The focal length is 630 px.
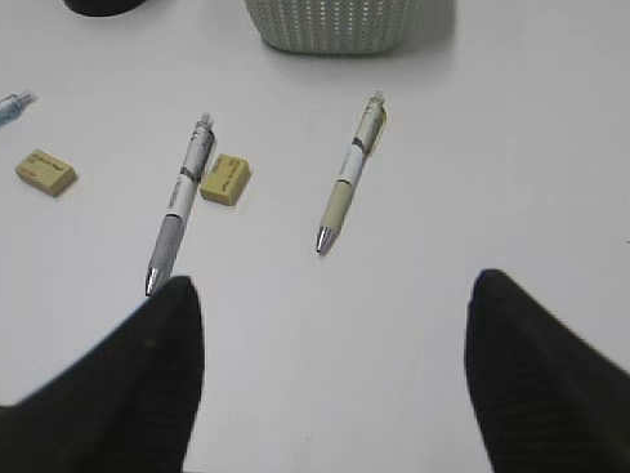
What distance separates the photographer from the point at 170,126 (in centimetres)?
45.5

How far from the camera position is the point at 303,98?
46.8 centimetres

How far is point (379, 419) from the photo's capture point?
1.104 ft

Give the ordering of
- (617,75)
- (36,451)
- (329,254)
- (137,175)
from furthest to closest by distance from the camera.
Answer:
1. (617,75)
2. (137,175)
3. (329,254)
4. (36,451)

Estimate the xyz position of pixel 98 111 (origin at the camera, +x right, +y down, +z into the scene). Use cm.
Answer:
(-15.8, -9.1, 46.6)

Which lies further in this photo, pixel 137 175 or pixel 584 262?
pixel 137 175

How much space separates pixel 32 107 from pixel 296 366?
0.281 metres

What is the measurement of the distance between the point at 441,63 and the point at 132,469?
0.447 m

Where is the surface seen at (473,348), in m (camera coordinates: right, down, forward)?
(0.029, 0.021, 0.117)

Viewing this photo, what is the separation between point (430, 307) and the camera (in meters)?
0.370

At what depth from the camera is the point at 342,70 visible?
48.3 centimetres

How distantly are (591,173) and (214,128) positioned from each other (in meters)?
0.264

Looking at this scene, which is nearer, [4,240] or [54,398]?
[54,398]

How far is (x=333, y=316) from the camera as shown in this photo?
369 mm

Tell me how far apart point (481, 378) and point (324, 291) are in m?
0.266

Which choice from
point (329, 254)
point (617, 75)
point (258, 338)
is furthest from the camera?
point (617, 75)

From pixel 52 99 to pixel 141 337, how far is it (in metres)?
0.428

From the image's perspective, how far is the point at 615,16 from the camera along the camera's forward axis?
0.509 metres

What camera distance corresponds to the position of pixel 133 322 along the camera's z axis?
10.1cm

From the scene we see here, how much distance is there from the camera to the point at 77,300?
38.2 centimetres

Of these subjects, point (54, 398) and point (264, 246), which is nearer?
point (54, 398)

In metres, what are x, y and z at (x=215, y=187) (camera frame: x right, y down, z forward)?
(-0.064, -0.032, 0.410)

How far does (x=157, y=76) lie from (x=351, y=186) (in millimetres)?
184
